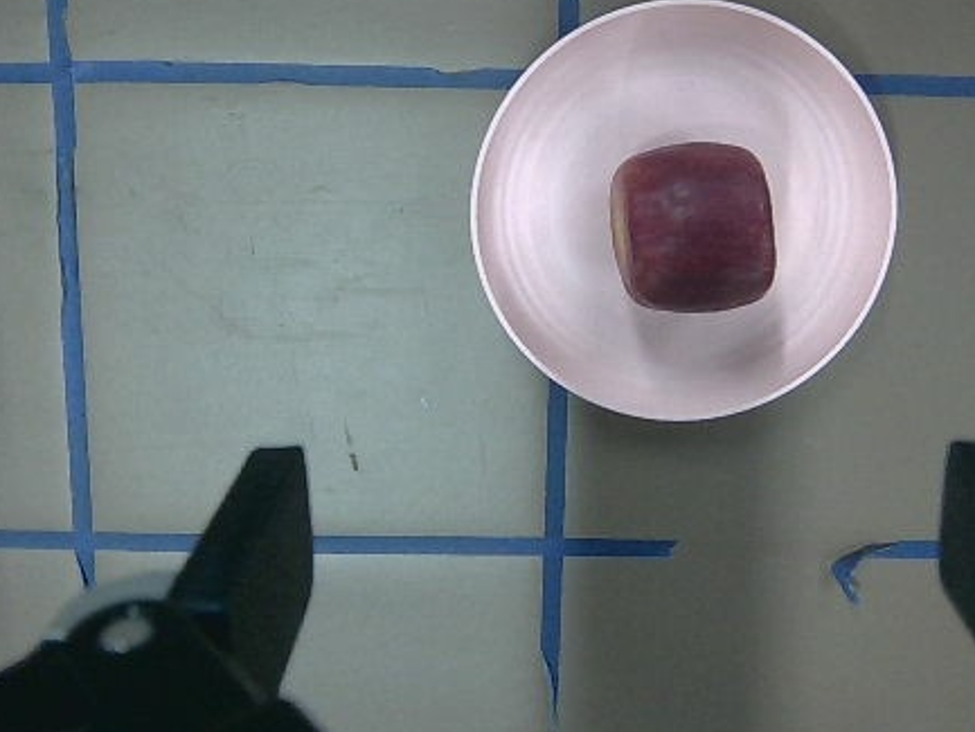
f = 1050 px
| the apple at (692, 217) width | 0.066 m |
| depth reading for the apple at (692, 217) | 0.428 m |
